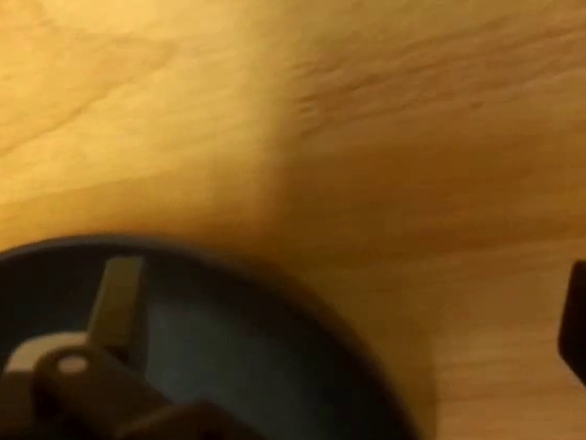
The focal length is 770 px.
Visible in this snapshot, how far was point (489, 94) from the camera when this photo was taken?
0.226 m

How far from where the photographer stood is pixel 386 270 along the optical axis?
0.795 ft

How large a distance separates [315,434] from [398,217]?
0.073m

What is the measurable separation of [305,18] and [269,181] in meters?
0.050

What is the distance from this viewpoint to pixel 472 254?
9.35 inches

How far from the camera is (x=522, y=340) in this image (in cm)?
24.2

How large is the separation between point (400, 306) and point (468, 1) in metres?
0.092

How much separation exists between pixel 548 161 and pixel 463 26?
46 mm

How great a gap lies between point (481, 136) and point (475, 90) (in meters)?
0.013

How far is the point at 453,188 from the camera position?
23.4 centimetres

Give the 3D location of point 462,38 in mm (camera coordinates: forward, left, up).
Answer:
(224, -47, 51)

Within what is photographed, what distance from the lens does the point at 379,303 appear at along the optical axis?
24.5 cm

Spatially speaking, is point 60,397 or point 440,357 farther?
point 440,357

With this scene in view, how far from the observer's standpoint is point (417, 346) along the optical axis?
0.810ft

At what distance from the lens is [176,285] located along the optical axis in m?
0.232

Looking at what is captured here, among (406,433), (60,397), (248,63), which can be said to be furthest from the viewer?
(248,63)

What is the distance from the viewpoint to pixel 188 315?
0.240 meters

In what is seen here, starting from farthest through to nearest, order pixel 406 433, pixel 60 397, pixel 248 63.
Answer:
pixel 248 63 → pixel 406 433 → pixel 60 397

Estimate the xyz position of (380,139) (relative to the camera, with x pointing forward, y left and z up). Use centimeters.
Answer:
(23.3, -2.6, 2.4)

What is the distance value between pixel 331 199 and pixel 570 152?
0.069 meters

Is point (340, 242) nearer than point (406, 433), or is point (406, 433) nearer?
point (406, 433)

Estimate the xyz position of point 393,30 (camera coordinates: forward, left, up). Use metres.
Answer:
(0.225, -0.028, 0.054)
